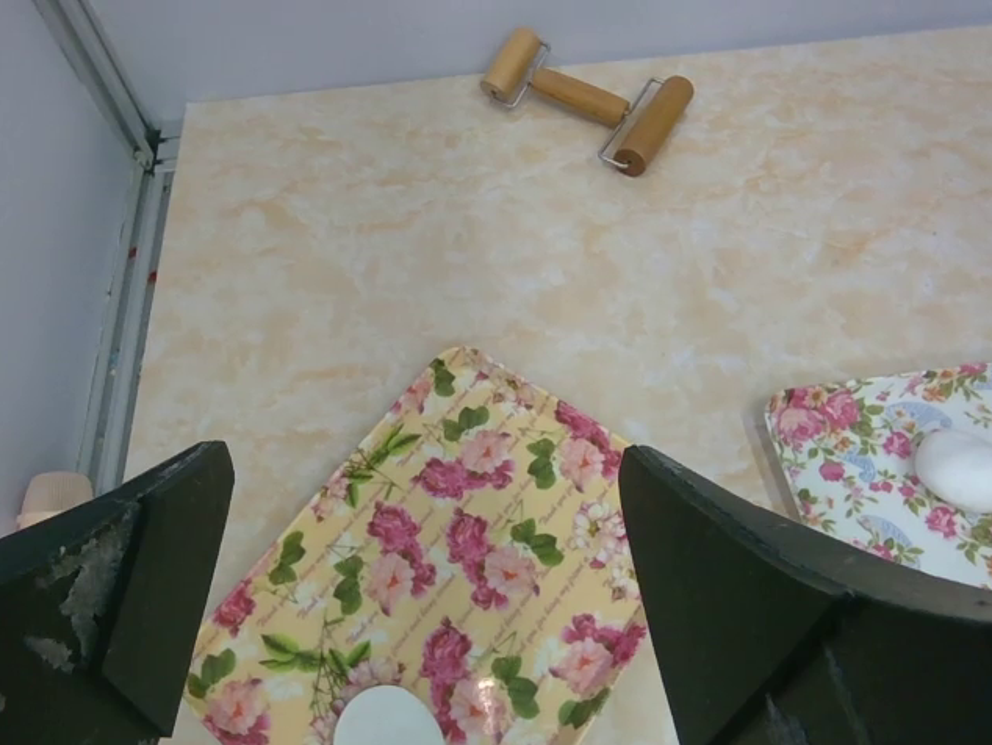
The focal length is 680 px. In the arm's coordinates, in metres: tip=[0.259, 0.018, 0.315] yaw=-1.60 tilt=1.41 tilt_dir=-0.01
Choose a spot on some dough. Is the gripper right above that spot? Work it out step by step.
Dough: at (967, 470)
Spot straight below the gripper: (463, 664)
Error right in the image ≈ 0.312 m
Error up in the image ≈ 0.103 m
Image right, in the arm's axes = (cos(yaw), sin(yaw)) = (cos(-1.60), sin(-1.60)) = (-0.029, -1.000)
Image up, in the arm's axes = (-sin(yaw), cos(yaw)) = (1.000, -0.029)
Move = error right * image right + error up * image up = 0.312 * (-0.029, -1.000) + 0.103 * (1.000, -0.029) = (0.094, -0.315) m
Goal = tip + move = (0.259, 0.018) + (0.094, -0.315) = (0.353, -0.297) m
Length of the move = sqrt(0.094^2 + (-0.315)^2) = 0.329 m
Lined up (within 0.02 m)? 0.329 >= 0.02, so no
